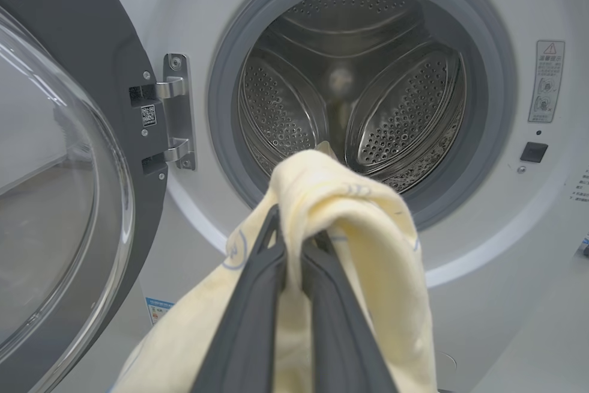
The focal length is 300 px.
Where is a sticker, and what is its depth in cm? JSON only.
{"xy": [549, 49], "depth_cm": 26.2}
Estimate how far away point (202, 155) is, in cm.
33.1
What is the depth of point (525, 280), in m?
0.371
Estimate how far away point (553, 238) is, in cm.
33.7
